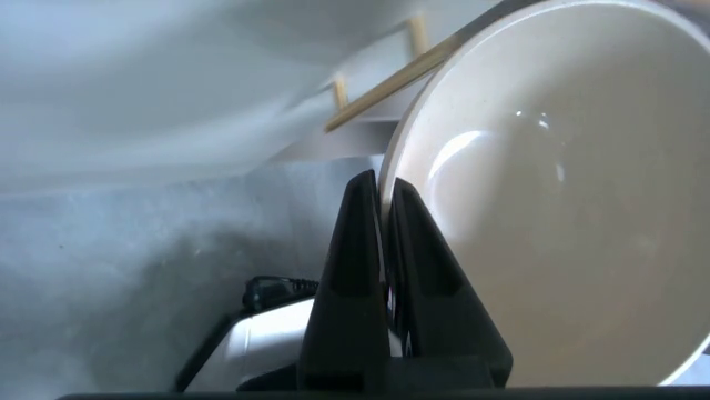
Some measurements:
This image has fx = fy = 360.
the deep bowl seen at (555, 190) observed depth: 18.5 cm.
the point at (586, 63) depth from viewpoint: 15.4 cm.
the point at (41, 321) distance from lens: 62.3 cm.
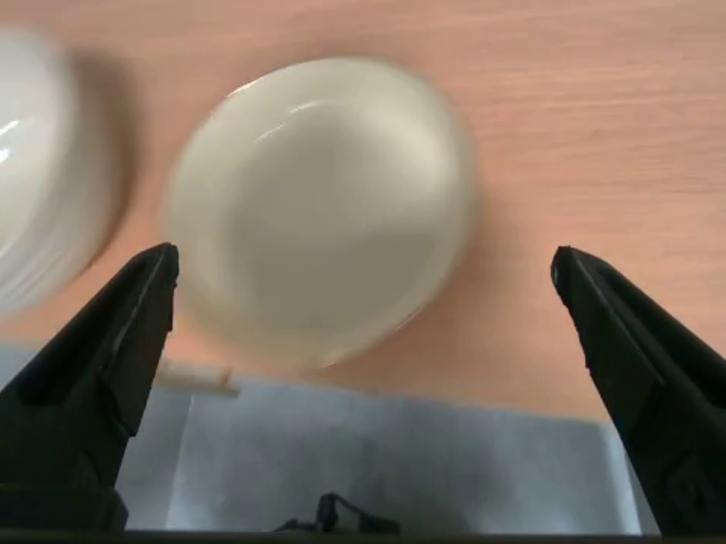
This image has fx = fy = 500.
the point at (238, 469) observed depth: 101.6 cm.
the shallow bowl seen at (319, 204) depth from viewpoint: 25.0 cm.
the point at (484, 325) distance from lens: 21.2 cm.
